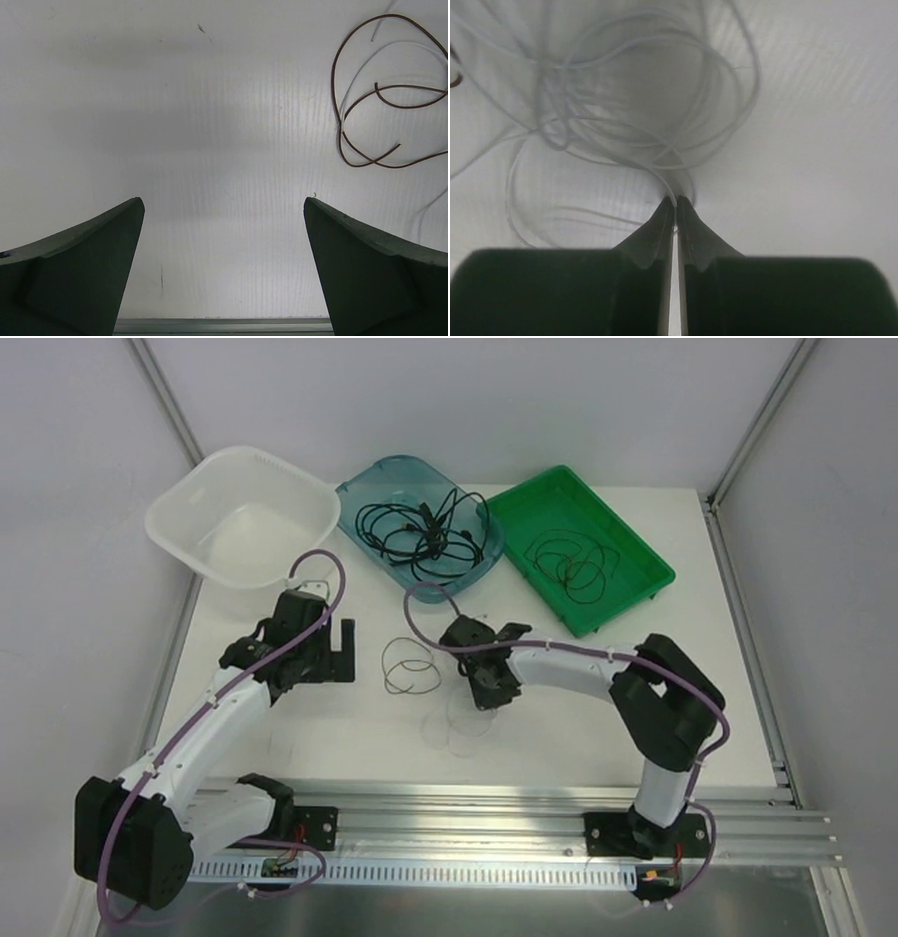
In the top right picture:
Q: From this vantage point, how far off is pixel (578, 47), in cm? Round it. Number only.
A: 11
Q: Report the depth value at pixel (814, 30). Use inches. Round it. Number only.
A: 4
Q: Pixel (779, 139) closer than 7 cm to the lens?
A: no
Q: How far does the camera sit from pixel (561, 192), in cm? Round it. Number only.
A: 14
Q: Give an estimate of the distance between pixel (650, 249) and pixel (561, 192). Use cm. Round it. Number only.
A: 8
